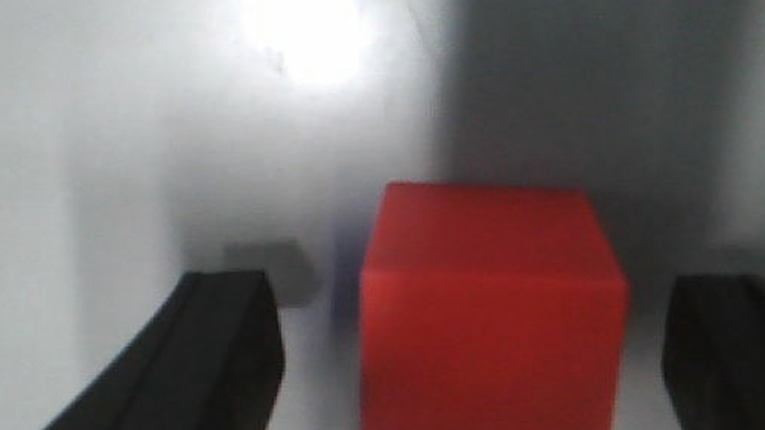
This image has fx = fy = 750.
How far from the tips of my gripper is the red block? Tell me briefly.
I estimate 0.8 inches.
